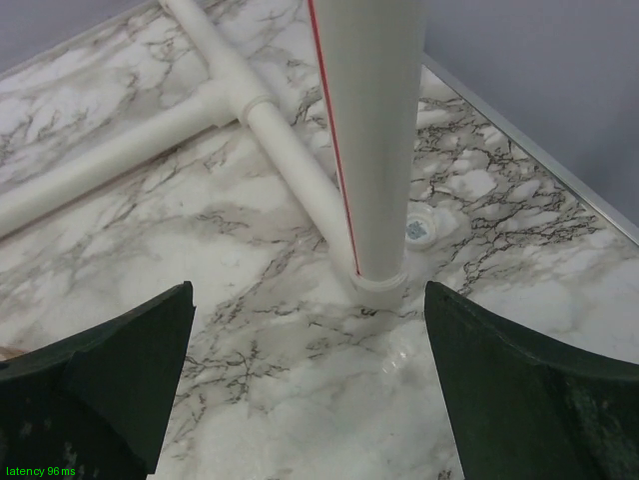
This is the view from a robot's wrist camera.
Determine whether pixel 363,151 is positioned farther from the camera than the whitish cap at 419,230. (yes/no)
No.
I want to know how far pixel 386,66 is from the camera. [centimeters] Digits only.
8.4
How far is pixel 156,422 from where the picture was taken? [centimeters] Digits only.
11.6
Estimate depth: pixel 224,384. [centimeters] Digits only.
23.5
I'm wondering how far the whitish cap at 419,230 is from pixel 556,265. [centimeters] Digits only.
8.6
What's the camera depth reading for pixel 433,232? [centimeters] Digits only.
25.6
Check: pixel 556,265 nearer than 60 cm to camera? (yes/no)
Yes.
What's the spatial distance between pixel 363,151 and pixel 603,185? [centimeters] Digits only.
26.7
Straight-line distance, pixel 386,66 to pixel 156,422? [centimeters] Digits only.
11.6
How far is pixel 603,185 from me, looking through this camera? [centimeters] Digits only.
28.7
